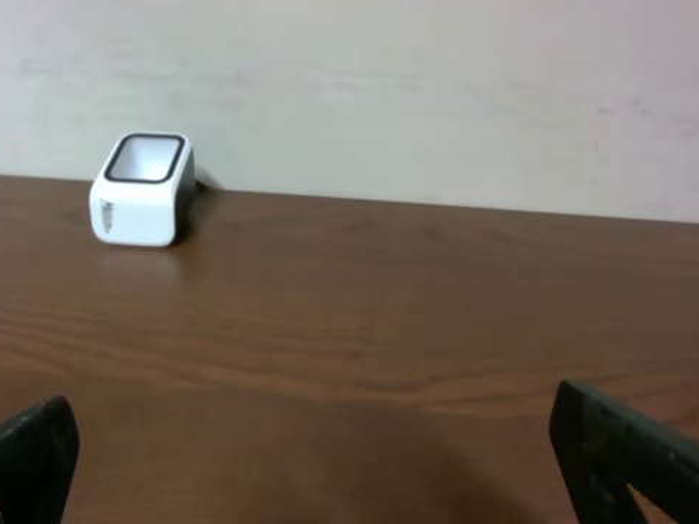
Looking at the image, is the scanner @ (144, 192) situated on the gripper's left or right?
Left
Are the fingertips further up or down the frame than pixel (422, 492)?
Up
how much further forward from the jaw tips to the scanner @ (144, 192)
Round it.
37 cm
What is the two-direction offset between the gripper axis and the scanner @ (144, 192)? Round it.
Left by 16 cm and down by 6 cm
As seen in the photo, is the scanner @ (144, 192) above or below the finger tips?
Above
